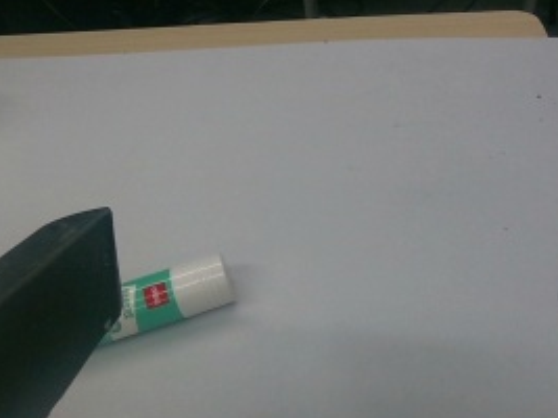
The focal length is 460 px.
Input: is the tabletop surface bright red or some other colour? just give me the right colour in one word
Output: white
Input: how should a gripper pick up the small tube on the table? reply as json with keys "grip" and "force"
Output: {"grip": "close the fingers across the middle of the tube", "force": "gentle"}
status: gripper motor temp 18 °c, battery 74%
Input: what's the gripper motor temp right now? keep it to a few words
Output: 18 °c
Input: Which one is more distant from the lens: the spot at column 222, row 155 or the glue stick at pixel column 172, row 299?
Output: The spot at column 222, row 155 is further away.
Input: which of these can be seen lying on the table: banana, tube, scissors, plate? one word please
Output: tube
